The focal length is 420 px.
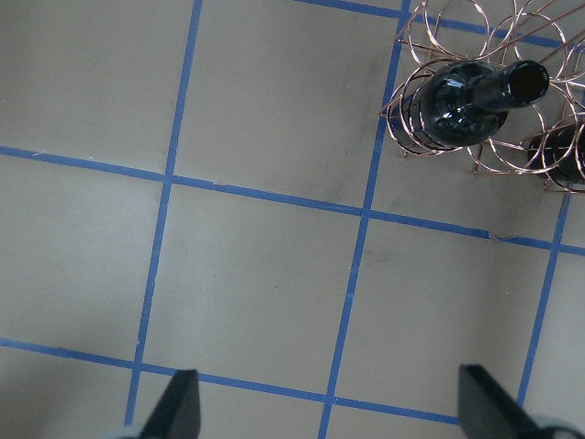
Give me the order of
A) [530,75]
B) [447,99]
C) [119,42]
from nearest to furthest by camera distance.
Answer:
1. [530,75]
2. [447,99]
3. [119,42]

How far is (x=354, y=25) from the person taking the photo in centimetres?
50.1

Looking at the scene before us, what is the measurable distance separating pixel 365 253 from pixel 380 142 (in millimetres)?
136

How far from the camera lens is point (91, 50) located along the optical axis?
0.506 metres

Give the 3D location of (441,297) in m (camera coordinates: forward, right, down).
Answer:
(0.524, 0.184, 0.096)

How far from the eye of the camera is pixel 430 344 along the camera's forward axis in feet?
1.734

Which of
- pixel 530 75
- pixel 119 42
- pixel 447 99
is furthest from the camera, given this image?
pixel 119 42

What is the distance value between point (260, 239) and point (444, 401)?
309mm

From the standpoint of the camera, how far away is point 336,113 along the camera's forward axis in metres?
0.509

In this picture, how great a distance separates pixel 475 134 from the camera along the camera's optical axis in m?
0.346

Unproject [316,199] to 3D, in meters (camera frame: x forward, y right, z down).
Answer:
(0.517, 0.029, -0.024)

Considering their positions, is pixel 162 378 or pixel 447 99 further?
pixel 162 378

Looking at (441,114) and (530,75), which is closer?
(530,75)

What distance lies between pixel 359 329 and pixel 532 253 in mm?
232

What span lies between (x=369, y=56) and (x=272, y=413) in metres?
0.456

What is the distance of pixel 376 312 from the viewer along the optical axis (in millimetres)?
526

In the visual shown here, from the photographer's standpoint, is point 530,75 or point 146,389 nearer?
point 530,75

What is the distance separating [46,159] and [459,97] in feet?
1.539

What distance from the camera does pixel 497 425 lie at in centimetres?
11.7

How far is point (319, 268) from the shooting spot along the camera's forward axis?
0.523 meters

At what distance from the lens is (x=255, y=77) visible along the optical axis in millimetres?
507

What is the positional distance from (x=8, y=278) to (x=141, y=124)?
255mm

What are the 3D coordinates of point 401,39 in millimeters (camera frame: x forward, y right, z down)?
(501, 130, -215)
